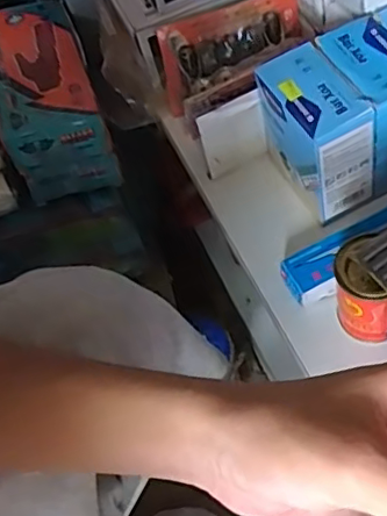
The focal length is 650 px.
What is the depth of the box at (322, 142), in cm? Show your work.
Opposite edges: (277, 55), (367, 200)
Real size: about 14.1 cm
Apparent size = sqrt((367 - 277)^2 + (200 - 55)^2) = 171 px
Distance = focal length * real size / apparent size = 650 * 14.1 / 171 = 53.6 cm
